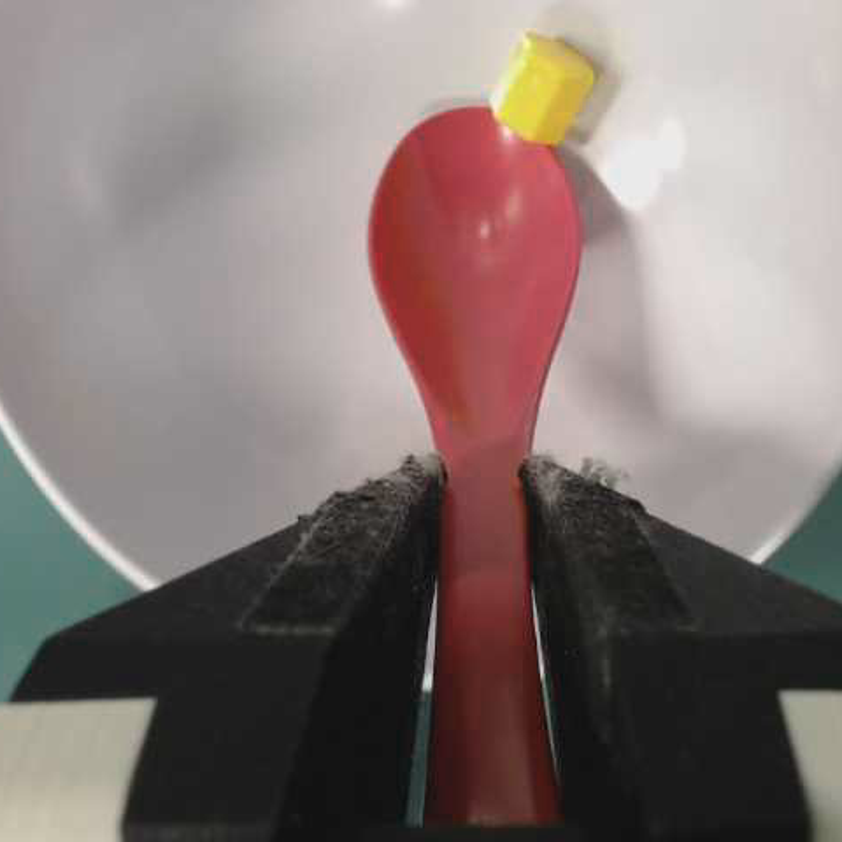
Please report the distance between the lens and the yellow hexagonal prism block @ column 542, row 85. (Unit: millimetres) No need to be exact. Use a full sentence. Answer: The range from the camera to the yellow hexagonal prism block @ column 542, row 85 is 194 millimeters.
Tell me if the yellow hexagonal prism block @ column 542, row 85 is wider than 28 millimeters. Reply YES or NO. Answer: NO.
Depth estimate for the bowl @ column 178, row 264, please. (Unit: millimetres) No need to be exact. Use a full sentence. Answer: From the viewpoint of this photo, the bowl @ column 178, row 264 is 213 millimeters away.
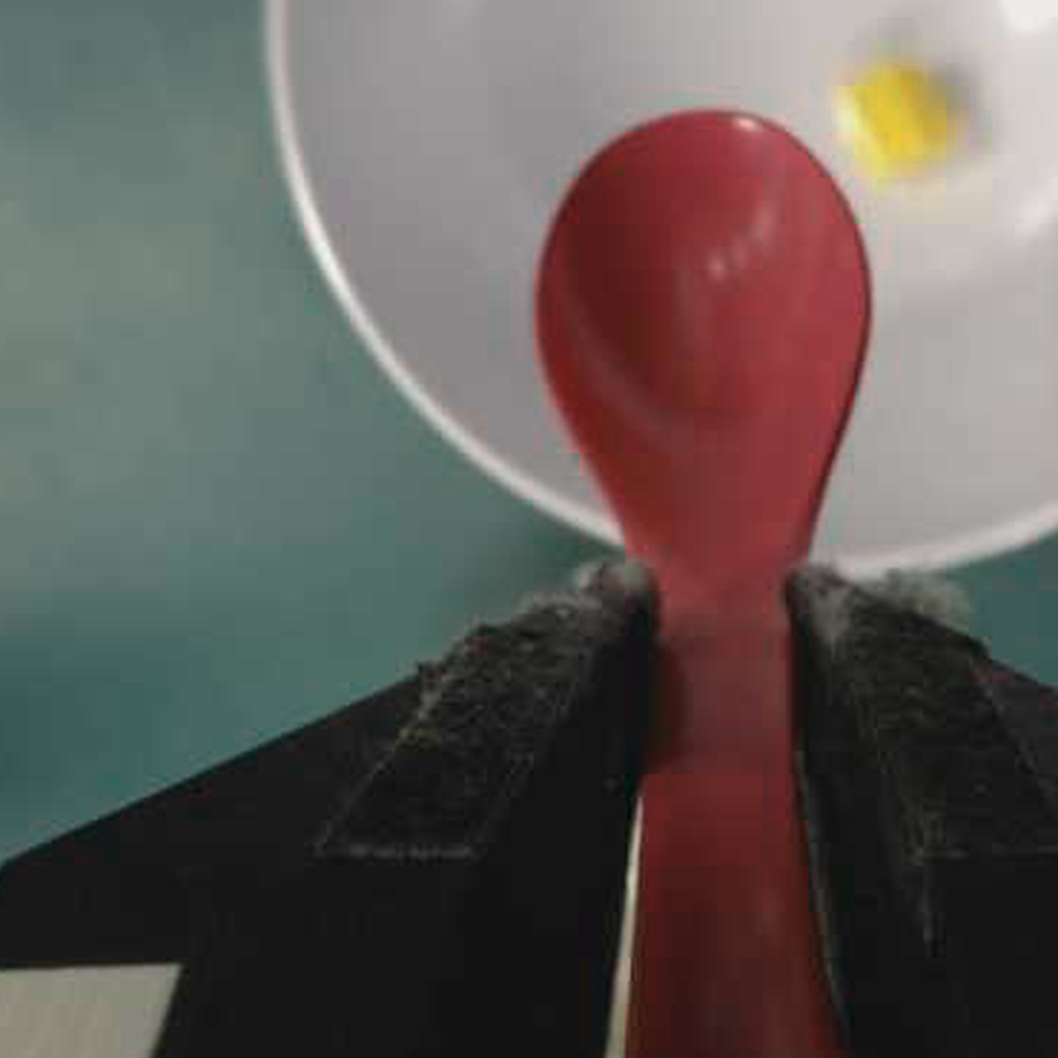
Please report the distance between the lens and the yellow block @ column 893, row 113. (Unit: millimetres) No need to be exact. Use a full sentence. Answer: The range from the camera to the yellow block @ column 893, row 113 is 285 millimeters.
Tell me if the yellow block @ column 893, row 113 is wider than 30 millimeters. Reply YES or NO. Answer: NO.
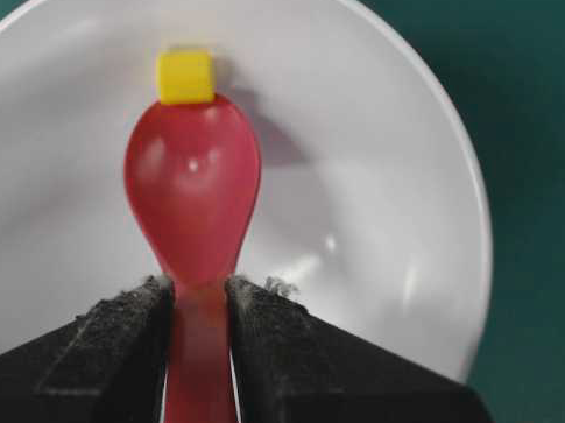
Please report the distance between the lens and the yellow hexagonal prism block @ column 185, row 76. (Unit: millimetres) No need to be exact. Use a full sentence. Answer: The range from the camera to the yellow hexagonal prism block @ column 185, row 76 is 200 millimeters.
